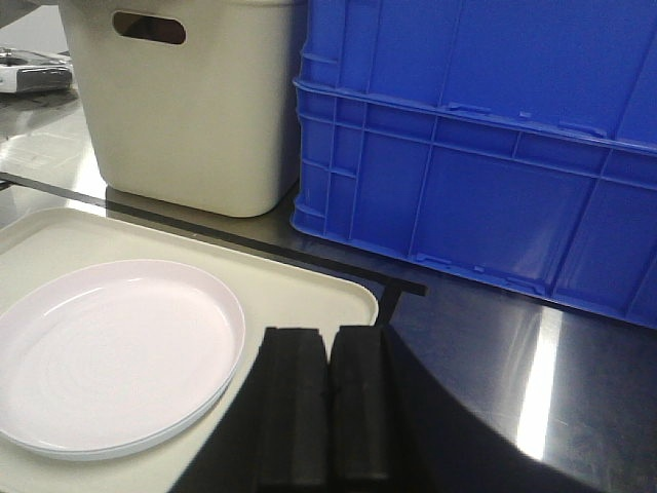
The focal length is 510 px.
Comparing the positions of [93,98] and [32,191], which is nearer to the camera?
[93,98]

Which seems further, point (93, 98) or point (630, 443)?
point (93, 98)

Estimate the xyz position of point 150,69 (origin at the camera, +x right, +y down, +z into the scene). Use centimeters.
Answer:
(-17.1, -15.5, 49.5)

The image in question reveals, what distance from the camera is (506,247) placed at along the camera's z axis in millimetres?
477

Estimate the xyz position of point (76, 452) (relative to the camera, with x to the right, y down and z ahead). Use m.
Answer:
(-0.150, 0.134, 0.305)

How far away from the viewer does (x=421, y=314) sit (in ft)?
1.500

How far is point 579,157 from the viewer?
415mm

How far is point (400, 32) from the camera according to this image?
0.420 meters

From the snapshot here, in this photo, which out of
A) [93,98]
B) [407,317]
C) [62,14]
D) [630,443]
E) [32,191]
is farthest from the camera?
[32,191]

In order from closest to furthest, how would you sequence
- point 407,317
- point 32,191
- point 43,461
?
point 43,461, point 407,317, point 32,191

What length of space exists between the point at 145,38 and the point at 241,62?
9.9cm

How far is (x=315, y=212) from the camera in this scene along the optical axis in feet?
1.749

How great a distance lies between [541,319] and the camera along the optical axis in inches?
18.25

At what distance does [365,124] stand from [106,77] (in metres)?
0.269

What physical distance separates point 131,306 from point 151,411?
11.1cm

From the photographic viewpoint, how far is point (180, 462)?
319 mm

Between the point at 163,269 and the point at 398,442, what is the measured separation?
1.313 ft

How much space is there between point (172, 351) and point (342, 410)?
0.329 m

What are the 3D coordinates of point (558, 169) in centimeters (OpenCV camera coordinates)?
(19.3, -4.9, 42.4)

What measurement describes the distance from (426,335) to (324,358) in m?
0.353

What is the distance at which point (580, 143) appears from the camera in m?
0.409

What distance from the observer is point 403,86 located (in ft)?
1.442

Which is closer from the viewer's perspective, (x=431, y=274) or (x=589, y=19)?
(x=589, y=19)
